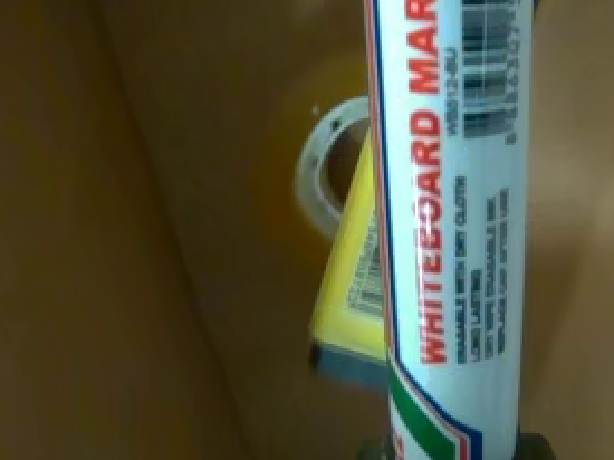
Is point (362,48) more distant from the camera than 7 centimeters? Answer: yes
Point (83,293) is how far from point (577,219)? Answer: 11.2 centimeters
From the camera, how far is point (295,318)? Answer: 19.4 centimeters
